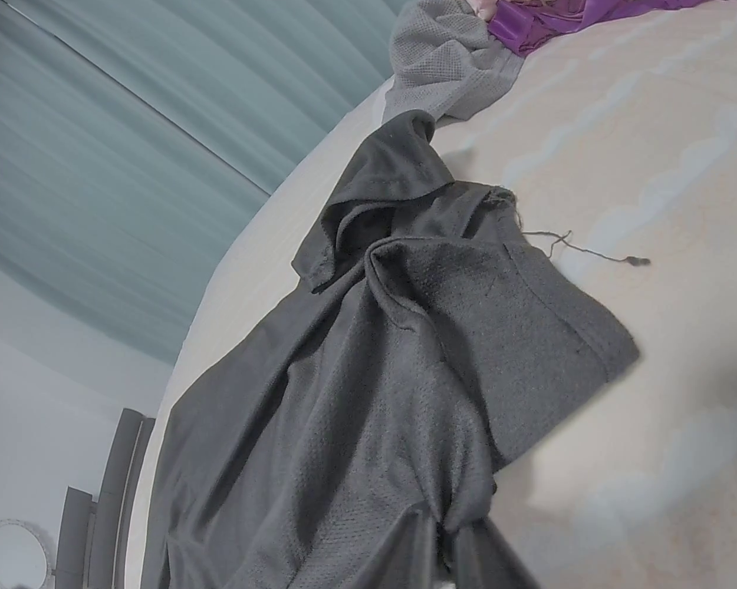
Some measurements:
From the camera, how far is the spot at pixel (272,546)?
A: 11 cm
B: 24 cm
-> A
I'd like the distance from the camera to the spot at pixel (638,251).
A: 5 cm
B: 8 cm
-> B
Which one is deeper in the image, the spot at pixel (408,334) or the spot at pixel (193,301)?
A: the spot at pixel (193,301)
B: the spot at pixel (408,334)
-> A
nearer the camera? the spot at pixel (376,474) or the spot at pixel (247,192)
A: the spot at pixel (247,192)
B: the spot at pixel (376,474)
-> B
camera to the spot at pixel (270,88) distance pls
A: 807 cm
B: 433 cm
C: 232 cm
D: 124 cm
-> D
